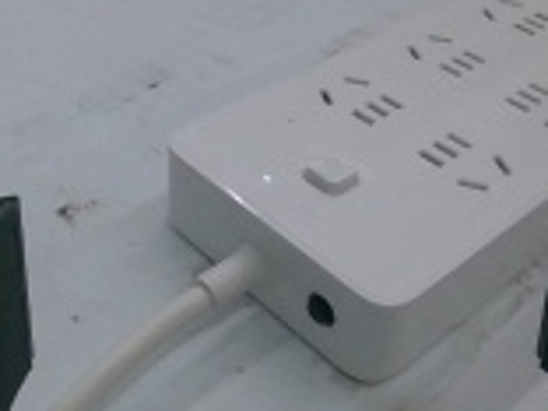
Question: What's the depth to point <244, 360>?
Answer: 7.7 inches

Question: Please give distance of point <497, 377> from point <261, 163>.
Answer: 3.3 inches

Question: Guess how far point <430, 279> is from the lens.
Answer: 7.1 inches

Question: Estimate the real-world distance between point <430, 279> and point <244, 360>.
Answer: 2.0 inches

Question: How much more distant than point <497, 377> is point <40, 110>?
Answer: 3.1 inches

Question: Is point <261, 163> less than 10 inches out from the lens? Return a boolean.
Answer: true

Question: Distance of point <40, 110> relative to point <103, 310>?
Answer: 4.0 inches

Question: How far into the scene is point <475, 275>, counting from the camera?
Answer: 7.7 inches

